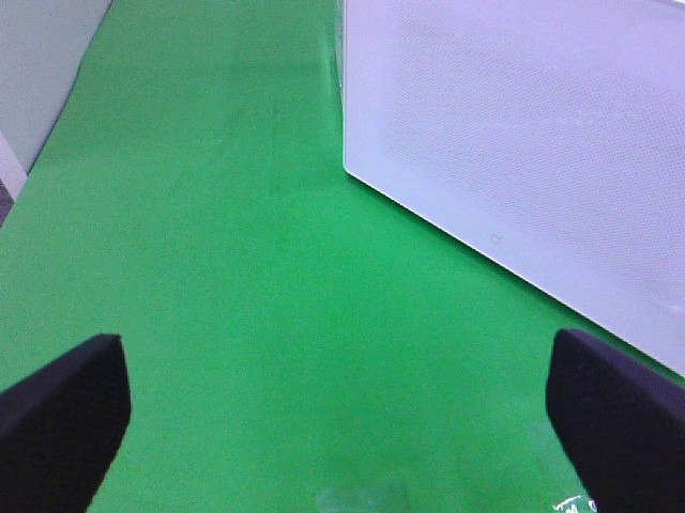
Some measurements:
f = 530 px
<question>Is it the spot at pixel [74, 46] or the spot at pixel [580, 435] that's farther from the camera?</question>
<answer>From the camera's viewpoint, the farther of the spot at pixel [74, 46] and the spot at pixel [580, 435] is the spot at pixel [74, 46].</answer>
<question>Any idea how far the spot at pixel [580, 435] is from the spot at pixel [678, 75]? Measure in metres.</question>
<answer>Measured point to point, the spot at pixel [580, 435] and the spot at pixel [678, 75] are 0.202m apart.</answer>
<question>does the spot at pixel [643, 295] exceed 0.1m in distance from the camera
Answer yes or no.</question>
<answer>yes</answer>
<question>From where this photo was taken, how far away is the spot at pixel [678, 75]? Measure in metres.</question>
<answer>The distance between the lens and the spot at pixel [678, 75] is 0.240m.</answer>
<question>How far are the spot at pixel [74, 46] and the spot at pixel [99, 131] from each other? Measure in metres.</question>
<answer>From the spot at pixel [74, 46] to the spot at pixel [99, 131] it is 0.198m.</answer>
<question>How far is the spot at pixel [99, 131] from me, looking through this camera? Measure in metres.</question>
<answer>The spot at pixel [99, 131] lies at roughly 0.631m from the camera.</answer>
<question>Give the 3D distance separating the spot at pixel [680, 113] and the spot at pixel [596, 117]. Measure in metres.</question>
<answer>The actual distance between the spot at pixel [680, 113] and the spot at pixel [596, 117] is close to 0.043m.</answer>
